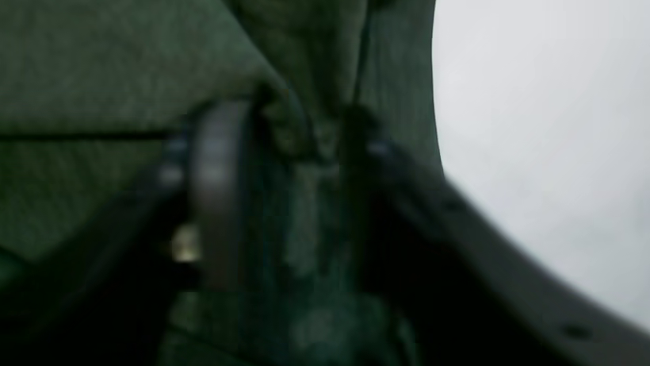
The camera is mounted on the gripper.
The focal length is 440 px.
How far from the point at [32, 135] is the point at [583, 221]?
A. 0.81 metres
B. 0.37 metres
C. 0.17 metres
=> C
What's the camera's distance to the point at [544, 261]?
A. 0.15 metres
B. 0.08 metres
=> A
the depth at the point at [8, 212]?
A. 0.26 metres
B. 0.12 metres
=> B
